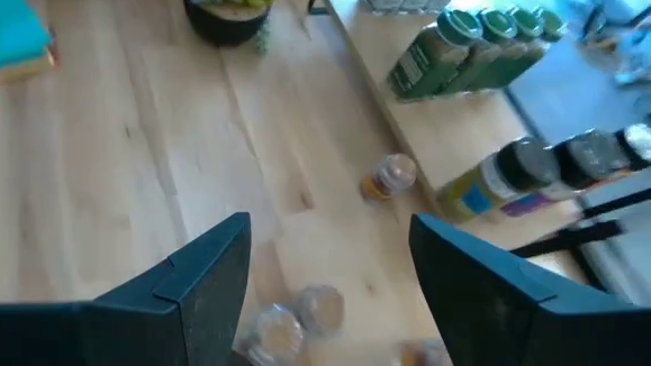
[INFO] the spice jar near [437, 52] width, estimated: 5.5cm.
